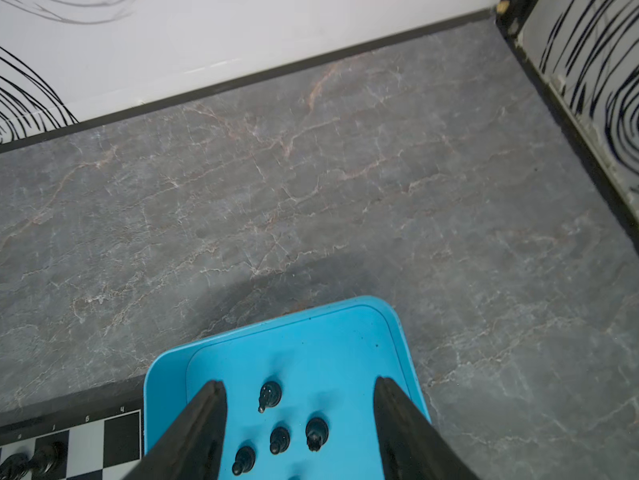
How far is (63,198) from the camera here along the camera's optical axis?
0.304 m

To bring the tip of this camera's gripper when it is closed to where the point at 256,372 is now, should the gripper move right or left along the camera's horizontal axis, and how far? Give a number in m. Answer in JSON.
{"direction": "left", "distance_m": 0.046}

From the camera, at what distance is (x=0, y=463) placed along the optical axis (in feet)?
0.664

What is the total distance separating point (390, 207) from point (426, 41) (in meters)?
0.215

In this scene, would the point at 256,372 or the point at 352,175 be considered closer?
the point at 256,372

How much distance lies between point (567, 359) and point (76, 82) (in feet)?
1.943

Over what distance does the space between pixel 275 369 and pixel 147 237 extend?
191mm

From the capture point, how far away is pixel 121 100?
1.186ft

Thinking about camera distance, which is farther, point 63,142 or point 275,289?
point 63,142

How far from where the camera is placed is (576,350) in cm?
22.3

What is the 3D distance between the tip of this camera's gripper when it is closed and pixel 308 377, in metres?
0.143

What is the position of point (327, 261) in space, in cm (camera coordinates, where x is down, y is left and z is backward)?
(1.9, -0.6, -25.8)

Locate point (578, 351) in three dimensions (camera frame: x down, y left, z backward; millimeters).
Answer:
(79, -196, -223)

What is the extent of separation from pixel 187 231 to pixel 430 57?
1.105 ft

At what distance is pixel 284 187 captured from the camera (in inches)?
11.30

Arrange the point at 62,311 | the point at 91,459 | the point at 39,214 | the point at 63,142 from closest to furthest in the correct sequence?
the point at 91,459 < the point at 62,311 < the point at 39,214 < the point at 63,142

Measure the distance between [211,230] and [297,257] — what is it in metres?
0.097

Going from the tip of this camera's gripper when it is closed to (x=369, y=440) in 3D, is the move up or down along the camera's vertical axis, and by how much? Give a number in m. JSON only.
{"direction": "down", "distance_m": 0.093}

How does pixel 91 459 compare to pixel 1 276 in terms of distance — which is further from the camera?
pixel 1 276

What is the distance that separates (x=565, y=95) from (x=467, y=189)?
0.204 m

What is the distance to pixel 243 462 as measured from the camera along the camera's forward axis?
19.5cm

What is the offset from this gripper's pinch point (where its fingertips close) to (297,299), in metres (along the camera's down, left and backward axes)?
(0.001, 0.013, -0.154)

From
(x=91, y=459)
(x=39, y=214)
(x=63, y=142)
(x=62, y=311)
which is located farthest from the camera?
(x=63, y=142)

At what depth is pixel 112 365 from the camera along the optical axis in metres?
0.239

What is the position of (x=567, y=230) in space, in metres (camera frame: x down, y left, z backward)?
(-0.008, -0.214, -0.253)

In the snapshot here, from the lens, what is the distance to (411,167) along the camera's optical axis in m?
0.283

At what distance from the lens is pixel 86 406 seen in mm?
216
